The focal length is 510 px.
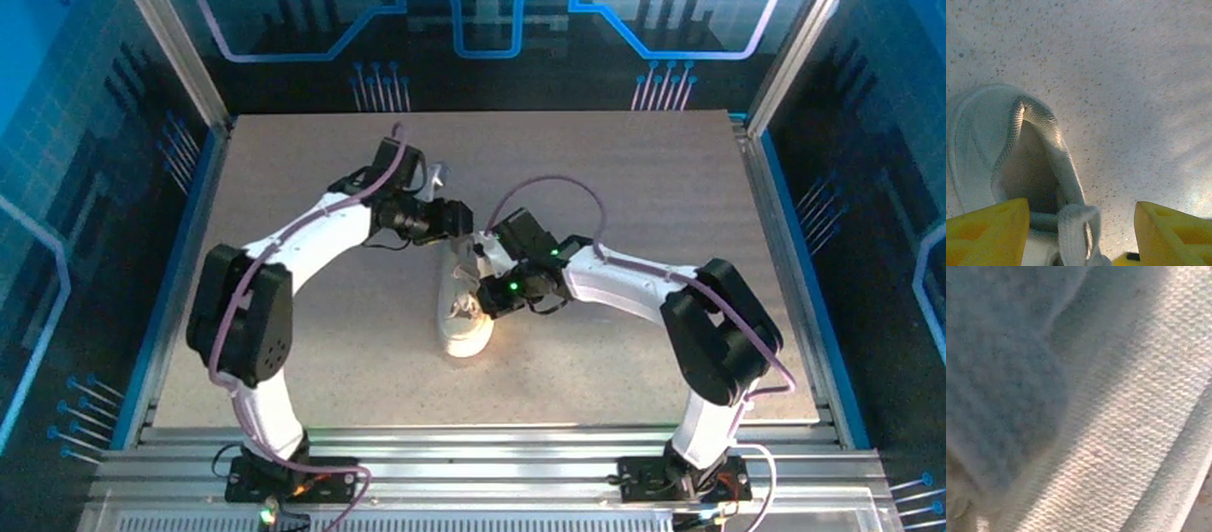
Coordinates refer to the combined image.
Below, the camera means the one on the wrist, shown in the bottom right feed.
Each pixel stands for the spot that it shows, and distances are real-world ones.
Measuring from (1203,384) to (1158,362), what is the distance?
0.010 m

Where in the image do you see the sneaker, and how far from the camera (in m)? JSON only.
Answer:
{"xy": [1188, 358], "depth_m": 0.100}

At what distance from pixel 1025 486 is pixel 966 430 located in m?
0.044

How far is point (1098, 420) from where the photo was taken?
100mm

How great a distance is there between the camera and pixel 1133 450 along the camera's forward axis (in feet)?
0.331

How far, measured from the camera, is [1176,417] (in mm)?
101

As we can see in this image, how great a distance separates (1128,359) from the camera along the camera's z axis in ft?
0.324

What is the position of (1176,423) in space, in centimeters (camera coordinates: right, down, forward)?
(1.8, 0.5, 10.2)

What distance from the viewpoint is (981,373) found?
0.200 feet

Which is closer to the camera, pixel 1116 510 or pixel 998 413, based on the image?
pixel 998 413

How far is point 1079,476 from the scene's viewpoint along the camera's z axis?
0.332 ft

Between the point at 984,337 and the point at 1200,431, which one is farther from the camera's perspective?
the point at 1200,431

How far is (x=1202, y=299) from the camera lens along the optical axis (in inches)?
3.88

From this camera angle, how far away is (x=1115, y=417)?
100 millimetres

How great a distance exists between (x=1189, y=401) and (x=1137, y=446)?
1.3 cm

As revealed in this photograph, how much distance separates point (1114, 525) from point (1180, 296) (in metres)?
0.045

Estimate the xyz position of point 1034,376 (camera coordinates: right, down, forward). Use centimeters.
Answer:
(-0.6, -0.3, 6.7)
